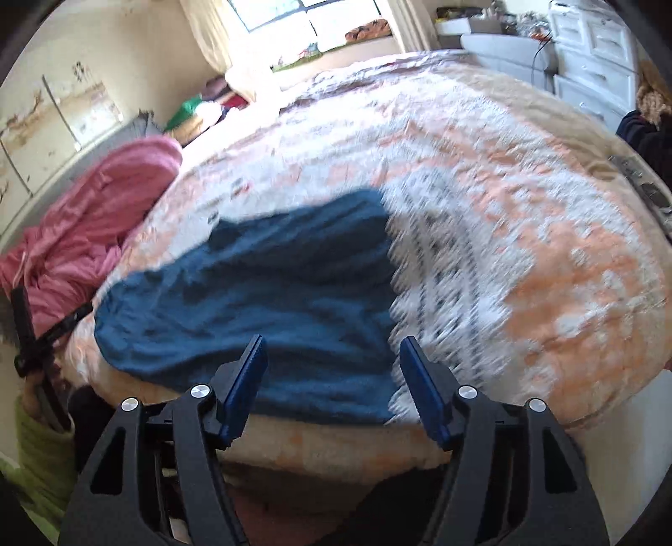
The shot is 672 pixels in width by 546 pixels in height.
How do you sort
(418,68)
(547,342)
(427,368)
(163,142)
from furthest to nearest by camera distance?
(163,142), (418,68), (547,342), (427,368)

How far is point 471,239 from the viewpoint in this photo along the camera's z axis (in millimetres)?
143

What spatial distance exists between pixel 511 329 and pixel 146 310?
1.269ft

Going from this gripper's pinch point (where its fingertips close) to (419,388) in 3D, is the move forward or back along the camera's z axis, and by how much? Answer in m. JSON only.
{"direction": "back", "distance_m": 0.043}

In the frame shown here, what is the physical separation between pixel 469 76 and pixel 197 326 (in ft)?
2.69

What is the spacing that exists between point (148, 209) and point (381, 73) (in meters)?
1.05

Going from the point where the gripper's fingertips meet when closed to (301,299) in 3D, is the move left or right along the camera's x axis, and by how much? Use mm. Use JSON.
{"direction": "left", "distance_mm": 25}

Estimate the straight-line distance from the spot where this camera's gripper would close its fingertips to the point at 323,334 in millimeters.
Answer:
35

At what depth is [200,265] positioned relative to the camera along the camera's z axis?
0.27 metres

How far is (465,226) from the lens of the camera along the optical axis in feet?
0.49

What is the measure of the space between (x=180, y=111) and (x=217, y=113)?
0.37m

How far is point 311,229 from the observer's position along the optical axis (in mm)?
198

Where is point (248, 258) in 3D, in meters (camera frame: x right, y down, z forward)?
(-0.078, -0.015, 0.224)

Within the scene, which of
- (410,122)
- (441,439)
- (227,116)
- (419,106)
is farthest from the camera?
(227,116)

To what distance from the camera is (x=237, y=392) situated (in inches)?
3.06

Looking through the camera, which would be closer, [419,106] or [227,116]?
[419,106]

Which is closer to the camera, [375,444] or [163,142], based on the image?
[375,444]

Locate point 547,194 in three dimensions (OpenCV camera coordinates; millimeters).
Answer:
(202, -77, 171)

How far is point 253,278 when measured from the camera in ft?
0.71

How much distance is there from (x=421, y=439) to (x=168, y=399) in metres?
0.23

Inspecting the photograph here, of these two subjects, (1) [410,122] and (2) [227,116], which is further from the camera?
(2) [227,116]

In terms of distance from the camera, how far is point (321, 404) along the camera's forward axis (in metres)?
0.14

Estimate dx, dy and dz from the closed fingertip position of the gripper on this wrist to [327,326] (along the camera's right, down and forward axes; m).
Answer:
(-0.005, -0.003, 0.037)

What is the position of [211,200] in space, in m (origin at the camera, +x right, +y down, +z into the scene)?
(-0.258, -0.157, 0.481)

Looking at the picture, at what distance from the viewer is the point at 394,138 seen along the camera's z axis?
339mm

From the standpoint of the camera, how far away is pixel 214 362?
18.0 cm

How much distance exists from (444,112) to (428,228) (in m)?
0.34
